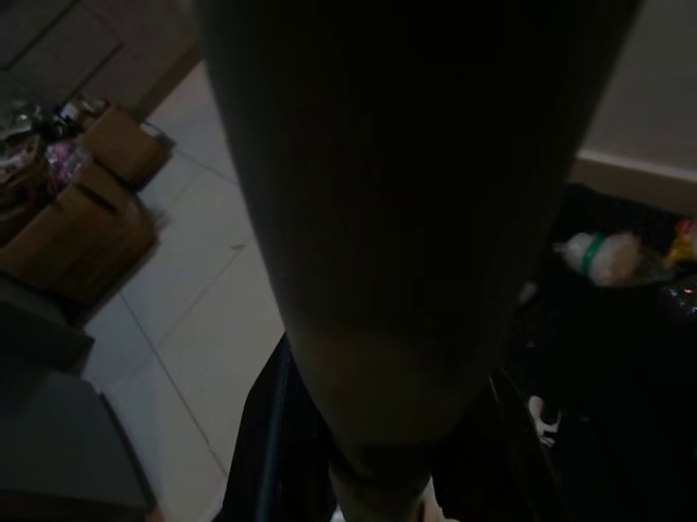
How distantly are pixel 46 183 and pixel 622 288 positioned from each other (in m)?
1.287

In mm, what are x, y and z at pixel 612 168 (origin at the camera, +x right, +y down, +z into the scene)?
(339, -121, 557)

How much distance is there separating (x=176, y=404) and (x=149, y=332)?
222mm

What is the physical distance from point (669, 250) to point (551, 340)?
175 millimetres

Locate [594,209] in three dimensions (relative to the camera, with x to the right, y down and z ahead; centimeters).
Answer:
(33.0, -7.1, 58.5)

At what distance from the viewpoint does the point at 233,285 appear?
0.913m

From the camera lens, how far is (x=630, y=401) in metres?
0.441

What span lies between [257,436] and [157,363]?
3.153 ft

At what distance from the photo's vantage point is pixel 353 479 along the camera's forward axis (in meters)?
0.075

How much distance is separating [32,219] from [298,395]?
1294mm

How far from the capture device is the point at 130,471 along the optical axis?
2.677 ft

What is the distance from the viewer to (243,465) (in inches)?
2.37

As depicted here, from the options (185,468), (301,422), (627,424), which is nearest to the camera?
(301,422)

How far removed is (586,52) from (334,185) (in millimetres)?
24

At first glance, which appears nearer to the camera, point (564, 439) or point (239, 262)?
point (564, 439)

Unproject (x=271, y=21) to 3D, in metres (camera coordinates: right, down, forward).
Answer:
(-0.006, -0.020, 0.035)

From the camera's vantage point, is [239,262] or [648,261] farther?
[239,262]

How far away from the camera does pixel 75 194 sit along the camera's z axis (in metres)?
1.053

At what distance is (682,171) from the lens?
50.0 centimetres

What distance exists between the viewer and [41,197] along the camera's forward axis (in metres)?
1.104

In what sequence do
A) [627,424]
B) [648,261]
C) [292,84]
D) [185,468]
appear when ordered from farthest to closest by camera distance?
[185,468], [648,261], [627,424], [292,84]

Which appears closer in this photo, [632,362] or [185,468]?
[632,362]

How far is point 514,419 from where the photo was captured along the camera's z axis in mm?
66
